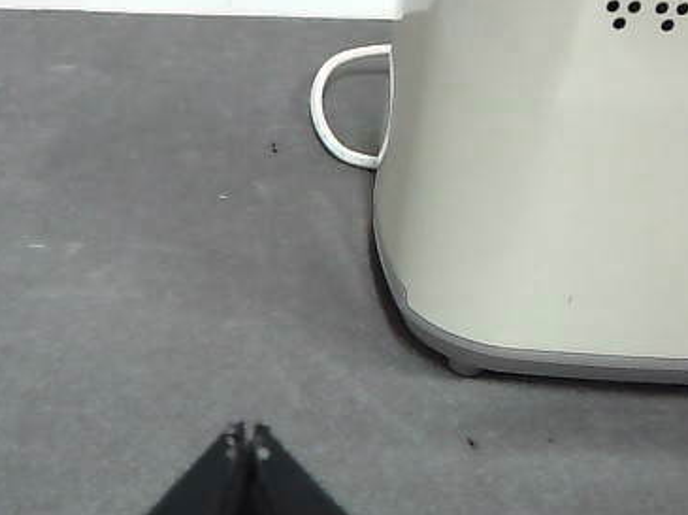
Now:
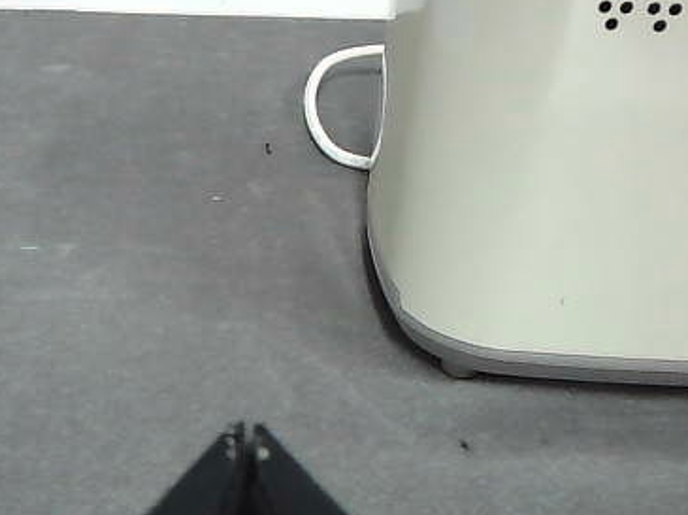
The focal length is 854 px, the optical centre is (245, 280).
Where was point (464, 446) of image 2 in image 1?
[471, 444]
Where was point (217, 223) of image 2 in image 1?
[224, 222]
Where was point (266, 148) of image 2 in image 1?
[272, 147]
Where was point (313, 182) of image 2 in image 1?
[319, 181]
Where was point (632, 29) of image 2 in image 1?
[640, 28]
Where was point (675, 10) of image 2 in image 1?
[683, 9]
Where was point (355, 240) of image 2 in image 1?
[361, 239]
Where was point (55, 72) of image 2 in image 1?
[62, 72]
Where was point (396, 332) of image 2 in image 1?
[403, 331]
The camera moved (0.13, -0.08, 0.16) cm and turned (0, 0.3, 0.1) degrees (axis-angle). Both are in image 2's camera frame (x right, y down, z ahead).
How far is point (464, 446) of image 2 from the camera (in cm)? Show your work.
Match in image 1: (471, 444)
Lens distortion: small
Corrected for the turn = (471, 444) rotated by (0, -0.3, -0.1) degrees = (467, 443)
Disparity in x = 467 − 464 = 3 px, too small to triangulate
Depth ≈ 29.4 cm
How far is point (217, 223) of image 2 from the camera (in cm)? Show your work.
Match in image 1: (224, 222)
Lens distortion: small
Corrected for the turn = (224, 222) rotated by (0, -0.3, -0.1) degrees = (219, 222)
Disparity in x = 219 − 217 = 2 px, too small to triangulate
Depth ≈ 41.8 cm
